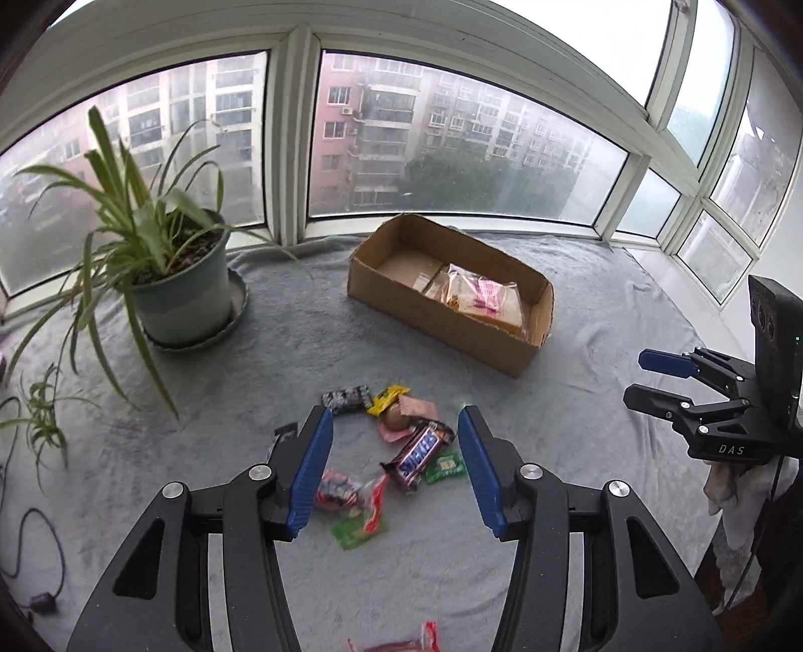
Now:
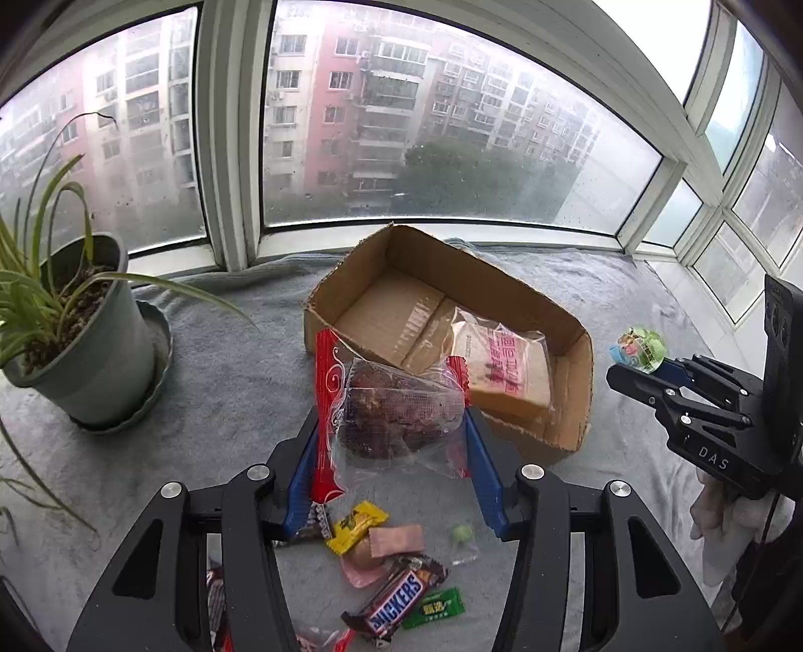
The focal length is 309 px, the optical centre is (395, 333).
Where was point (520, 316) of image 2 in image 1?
[499, 272]
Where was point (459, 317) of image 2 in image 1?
[453, 270]
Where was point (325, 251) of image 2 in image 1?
[354, 234]
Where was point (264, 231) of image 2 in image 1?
[308, 220]
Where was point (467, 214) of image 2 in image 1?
[459, 209]
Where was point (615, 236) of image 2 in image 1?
[592, 226]
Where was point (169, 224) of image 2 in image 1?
[234, 212]
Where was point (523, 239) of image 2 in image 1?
[506, 228]
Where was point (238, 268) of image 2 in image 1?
[292, 243]
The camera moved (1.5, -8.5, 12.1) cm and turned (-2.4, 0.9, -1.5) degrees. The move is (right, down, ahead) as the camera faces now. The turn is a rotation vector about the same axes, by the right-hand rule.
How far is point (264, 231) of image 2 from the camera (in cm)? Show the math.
Match in image 1: (308, 220)
Lens distortion: too large to triangulate
Depth ≈ 33.7 cm
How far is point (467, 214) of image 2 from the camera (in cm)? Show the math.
Match in image 1: (459, 209)
Lens distortion: too large to triangulate
Depth ≈ 44.7 cm
